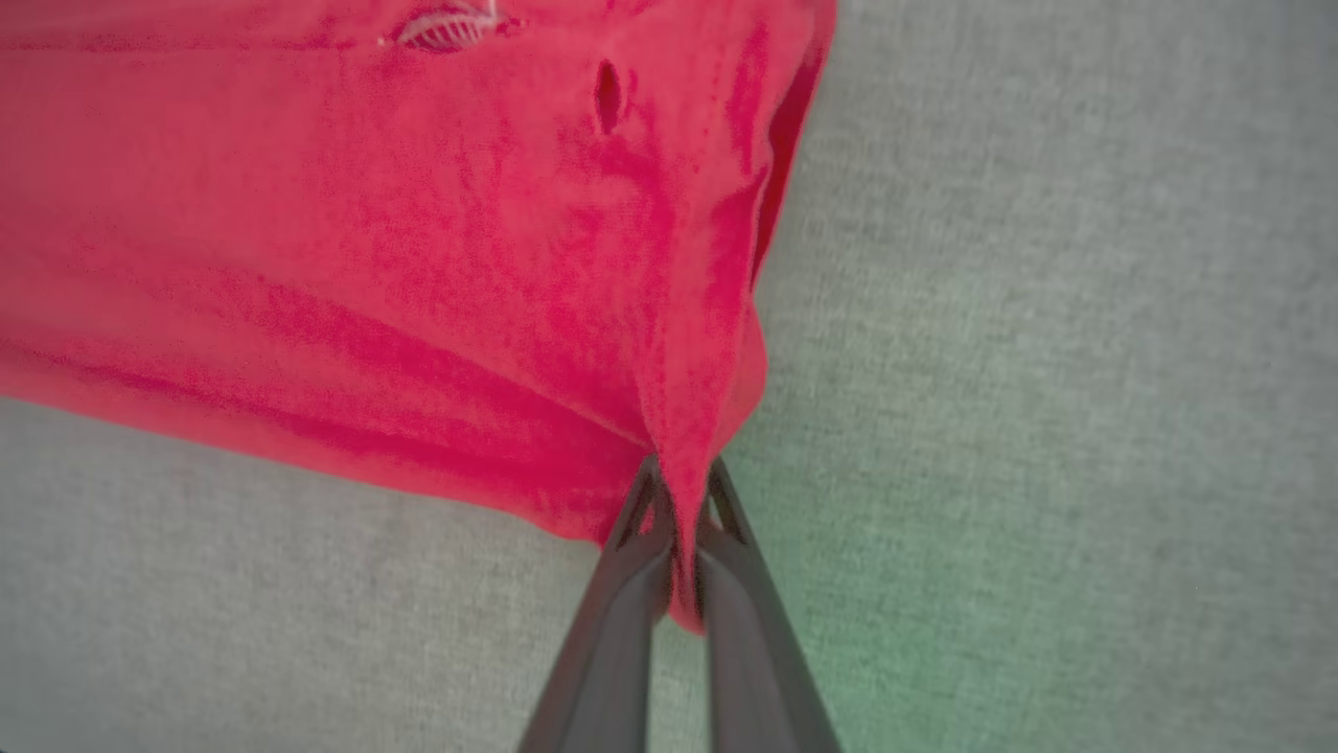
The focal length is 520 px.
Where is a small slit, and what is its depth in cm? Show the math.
Pixel: (605, 97)
Opposite edges: (607, 62), (607, 130)
Size in pixels = 130 - 62 = 68 px
Actual size: about 1.2 cm
Distance from the camera = focal length * actual size / size in pixels = 520 * 1.2 / 68 = 9.2 cm
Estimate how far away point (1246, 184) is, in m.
0.090
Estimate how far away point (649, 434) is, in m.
0.094
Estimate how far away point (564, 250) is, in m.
0.095
